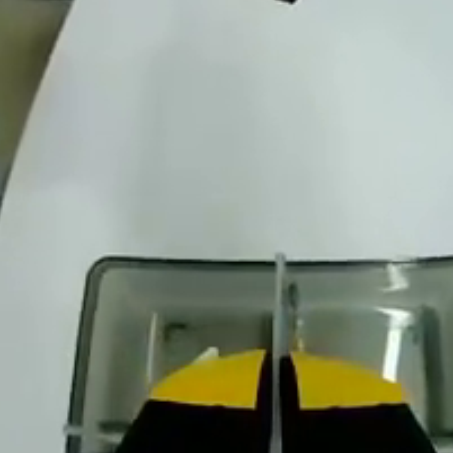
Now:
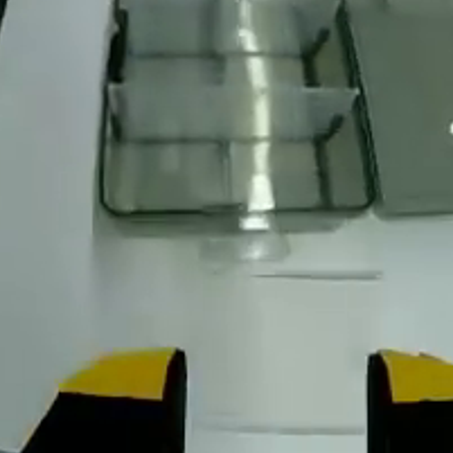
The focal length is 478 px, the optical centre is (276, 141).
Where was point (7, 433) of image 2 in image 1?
out of view
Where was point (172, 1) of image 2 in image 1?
[203, 337]
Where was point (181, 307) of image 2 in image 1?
out of view
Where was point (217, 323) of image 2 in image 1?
out of view
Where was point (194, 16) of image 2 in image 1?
hidden
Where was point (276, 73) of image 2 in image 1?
out of view
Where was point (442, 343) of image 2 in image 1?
out of view
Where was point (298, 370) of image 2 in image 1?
out of view
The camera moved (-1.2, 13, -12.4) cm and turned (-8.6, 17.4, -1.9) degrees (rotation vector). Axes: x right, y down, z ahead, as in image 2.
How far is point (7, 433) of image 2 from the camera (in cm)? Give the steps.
Same point in image 1: out of view, so can't triangulate
Estimated depth: about 16.6 cm
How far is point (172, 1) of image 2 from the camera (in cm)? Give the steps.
Same point in image 1: (203, 337)
Lens distortion: too large to triangulate
Estimated depth: about 27.7 cm
